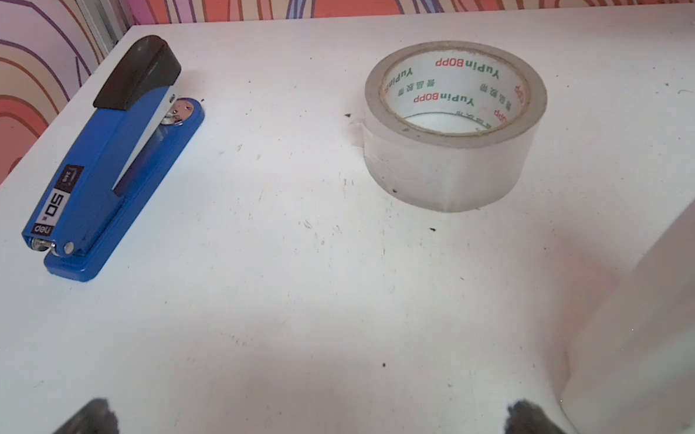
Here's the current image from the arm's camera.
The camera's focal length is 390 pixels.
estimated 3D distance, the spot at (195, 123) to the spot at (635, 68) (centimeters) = 32.7
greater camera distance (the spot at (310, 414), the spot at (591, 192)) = spot at (591, 192)
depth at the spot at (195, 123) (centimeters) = 28.1
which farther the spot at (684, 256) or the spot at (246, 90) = spot at (246, 90)
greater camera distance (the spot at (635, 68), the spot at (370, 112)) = spot at (635, 68)
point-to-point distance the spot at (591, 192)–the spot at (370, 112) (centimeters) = 13.2
